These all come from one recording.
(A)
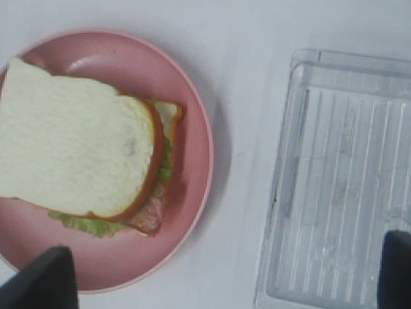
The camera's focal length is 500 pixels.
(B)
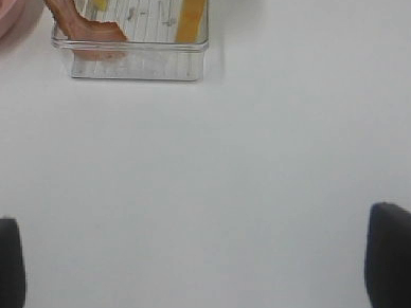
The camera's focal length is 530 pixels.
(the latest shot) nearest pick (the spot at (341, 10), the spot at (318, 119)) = spot at (318, 119)
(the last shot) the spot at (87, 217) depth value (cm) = 39.1
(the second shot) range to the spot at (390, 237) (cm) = 11.0
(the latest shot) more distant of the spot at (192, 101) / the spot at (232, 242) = spot at (192, 101)
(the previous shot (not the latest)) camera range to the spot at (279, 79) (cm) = 41.4
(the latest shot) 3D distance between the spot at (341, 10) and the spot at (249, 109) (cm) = 16.4
